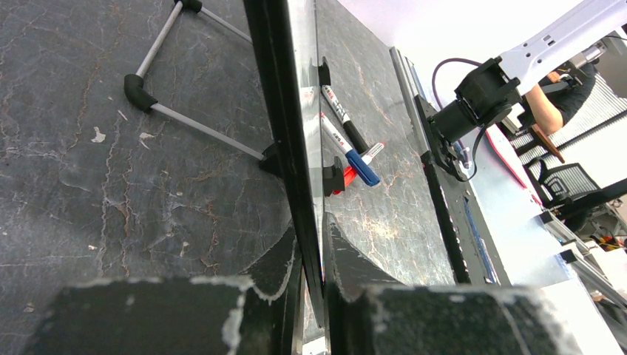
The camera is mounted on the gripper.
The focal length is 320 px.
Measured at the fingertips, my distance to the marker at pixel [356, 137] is 22.9cm.
